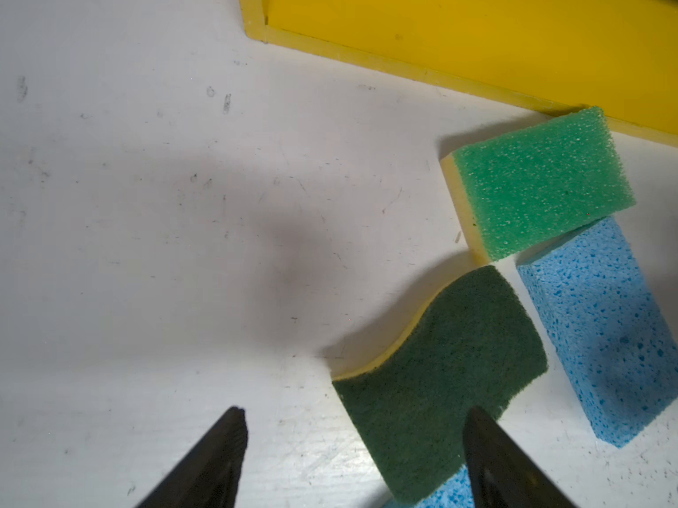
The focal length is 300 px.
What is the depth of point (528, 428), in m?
0.188
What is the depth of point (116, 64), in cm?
16.3
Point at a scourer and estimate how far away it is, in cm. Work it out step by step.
Pixel: (598, 310)
Opposite edges: (565, 241), (650, 421)
Size in pixels = √((650 - 565)² + (421 - 241)²) = 199 px
Actual size ≈ 11.9 cm
Distance from the camera = focal length · actual size / size in pixels = 300 · 11.9 / 199 = 17.9 cm
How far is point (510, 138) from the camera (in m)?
0.182
